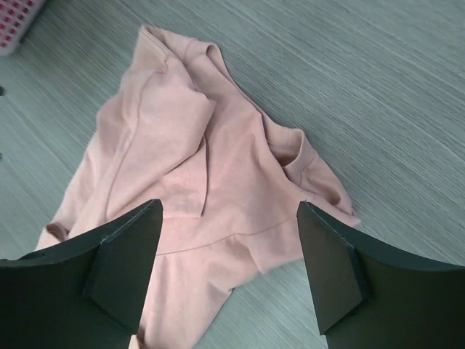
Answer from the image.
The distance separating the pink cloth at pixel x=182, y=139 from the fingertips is 14cm.
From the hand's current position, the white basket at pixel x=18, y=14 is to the left.
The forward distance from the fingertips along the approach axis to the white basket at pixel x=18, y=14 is 29cm.
